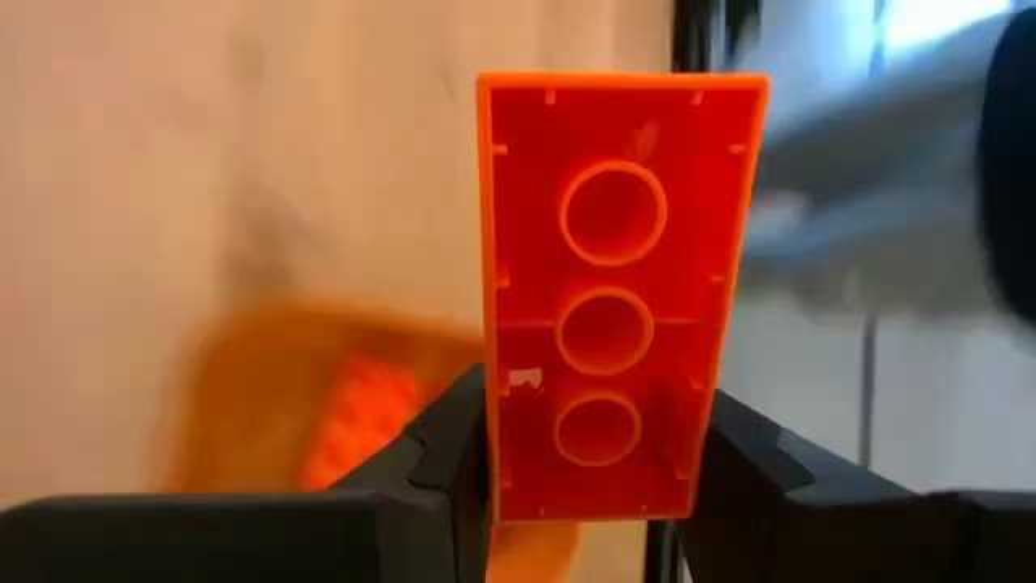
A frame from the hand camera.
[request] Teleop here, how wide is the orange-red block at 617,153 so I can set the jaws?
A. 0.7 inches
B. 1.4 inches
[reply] B. 1.4 inches
